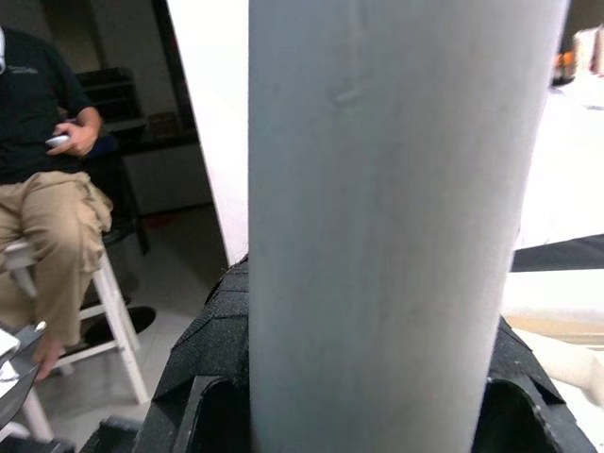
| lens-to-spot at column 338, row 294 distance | 5.9 cm |
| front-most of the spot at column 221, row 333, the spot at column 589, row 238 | The spot at column 221, row 333 |
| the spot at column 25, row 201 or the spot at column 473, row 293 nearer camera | The spot at column 473, row 293 |
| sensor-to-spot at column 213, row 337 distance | 6.8 cm |
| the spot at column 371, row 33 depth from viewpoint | 5.0 cm |
